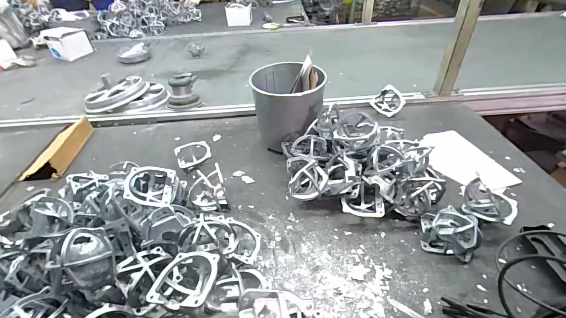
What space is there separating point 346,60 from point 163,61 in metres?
0.83

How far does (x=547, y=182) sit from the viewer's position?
2.108ft

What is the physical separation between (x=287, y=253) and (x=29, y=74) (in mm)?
1432

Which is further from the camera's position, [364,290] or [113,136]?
[113,136]

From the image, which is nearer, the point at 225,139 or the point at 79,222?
the point at 79,222

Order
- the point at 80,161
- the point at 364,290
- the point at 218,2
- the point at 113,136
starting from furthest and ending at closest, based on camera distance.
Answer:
the point at 218,2 > the point at 113,136 > the point at 80,161 > the point at 364,290

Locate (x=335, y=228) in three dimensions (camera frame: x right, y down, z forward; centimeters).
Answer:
(10.1, 13.5, 56.4)

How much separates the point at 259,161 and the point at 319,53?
823mm

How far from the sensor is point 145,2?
1.74 meters

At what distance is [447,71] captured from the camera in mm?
875

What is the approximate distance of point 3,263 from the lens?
457 millimetres

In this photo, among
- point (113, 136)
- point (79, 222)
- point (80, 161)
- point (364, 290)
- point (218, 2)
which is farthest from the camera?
point (218, 2)

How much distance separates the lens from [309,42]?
1447 mm

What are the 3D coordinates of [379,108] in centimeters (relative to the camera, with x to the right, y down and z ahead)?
(29.5, -15.5, 88.9)

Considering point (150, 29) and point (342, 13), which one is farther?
point (342, 13)

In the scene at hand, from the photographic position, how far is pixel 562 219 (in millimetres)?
572

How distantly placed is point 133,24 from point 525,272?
1987 mm

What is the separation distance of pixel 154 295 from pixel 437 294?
16.39 inches

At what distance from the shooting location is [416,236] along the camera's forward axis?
542 mm

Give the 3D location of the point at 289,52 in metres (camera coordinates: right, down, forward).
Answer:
(0.029, -0.504, 1.380)

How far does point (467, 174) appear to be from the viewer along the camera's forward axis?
67.3 cm

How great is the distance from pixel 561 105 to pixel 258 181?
1.13 meters

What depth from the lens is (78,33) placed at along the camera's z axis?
137.1 centimetres
